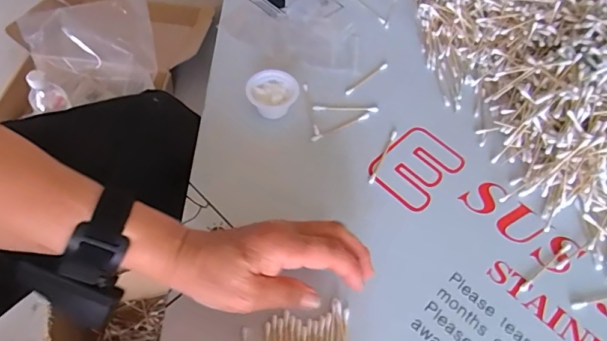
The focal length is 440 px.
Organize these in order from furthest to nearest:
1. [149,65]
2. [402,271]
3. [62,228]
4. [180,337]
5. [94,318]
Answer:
[149,65] → [402,271] → [180,337] → [94,318] → [62,228]

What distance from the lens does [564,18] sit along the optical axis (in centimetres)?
48.4

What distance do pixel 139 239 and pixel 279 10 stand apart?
373 millimetres

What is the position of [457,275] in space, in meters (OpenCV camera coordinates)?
(0.138, 0.094, 0.388)

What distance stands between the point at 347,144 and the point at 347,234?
0.148 meters

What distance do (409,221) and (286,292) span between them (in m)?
0.160

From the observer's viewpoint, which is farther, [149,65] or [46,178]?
[149,65]

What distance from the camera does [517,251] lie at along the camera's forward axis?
1.334 feet

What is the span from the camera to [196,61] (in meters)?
1.227

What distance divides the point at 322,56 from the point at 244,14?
0.126 metres

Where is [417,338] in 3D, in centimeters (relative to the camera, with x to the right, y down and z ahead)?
(9.4, 13.8, 35.9)

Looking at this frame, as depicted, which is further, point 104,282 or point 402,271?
point 402,271

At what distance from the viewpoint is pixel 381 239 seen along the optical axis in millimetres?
407

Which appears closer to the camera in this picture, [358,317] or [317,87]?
[358,317]

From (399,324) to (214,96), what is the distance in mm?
295

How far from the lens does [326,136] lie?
1.507 feet

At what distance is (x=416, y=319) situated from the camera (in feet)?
1.204

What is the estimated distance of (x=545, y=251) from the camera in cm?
40.5

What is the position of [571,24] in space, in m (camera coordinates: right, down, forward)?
(0.298, -0.162, 0.474)

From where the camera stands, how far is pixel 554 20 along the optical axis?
1.618 feet

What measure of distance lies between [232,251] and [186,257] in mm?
32

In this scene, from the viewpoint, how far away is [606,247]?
1.334ft

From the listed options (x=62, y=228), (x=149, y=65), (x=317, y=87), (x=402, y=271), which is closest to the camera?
(x=62, y=228)
